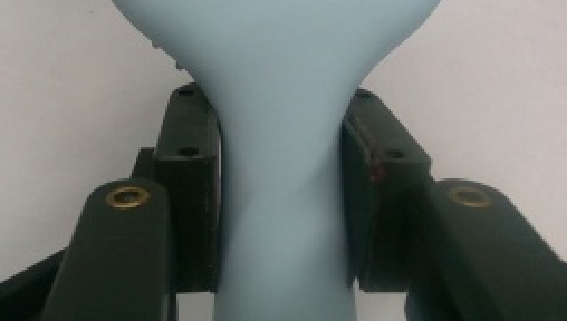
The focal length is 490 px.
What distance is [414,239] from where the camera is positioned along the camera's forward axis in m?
0.079

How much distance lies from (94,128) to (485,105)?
14.3 cm

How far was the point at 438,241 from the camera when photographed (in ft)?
0.235

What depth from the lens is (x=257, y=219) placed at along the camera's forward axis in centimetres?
8.9

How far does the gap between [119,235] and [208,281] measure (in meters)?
0.025

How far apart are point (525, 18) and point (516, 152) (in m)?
0.064

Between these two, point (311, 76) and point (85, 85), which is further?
point (85, 85)

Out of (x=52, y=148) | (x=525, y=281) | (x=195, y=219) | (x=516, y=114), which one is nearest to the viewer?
(x=525, y=281)

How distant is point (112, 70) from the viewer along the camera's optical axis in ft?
0.563

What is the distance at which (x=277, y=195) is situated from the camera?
3.49 inches

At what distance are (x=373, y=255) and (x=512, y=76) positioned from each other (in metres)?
0.144

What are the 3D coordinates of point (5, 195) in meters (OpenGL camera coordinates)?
(-0.090, -0.011, -0.149)

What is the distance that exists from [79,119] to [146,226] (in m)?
0.110

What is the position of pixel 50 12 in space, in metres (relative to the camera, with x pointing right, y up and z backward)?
(-0.089, 0.057, -0.177)

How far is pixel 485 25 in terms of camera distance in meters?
0.203

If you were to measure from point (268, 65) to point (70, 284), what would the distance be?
0.046 m

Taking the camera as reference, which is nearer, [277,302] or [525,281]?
[525,281]

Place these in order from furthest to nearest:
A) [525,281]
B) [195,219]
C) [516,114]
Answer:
[516,114]
[195,219]
[525,281]

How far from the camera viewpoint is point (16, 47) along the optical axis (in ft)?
0.556

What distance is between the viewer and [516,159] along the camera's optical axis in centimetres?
18.1

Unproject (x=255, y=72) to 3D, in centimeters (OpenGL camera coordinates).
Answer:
(-0.5, 1.5, -8.1)

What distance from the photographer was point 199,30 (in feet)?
0.258

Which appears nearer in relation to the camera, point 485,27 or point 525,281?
point 525,281
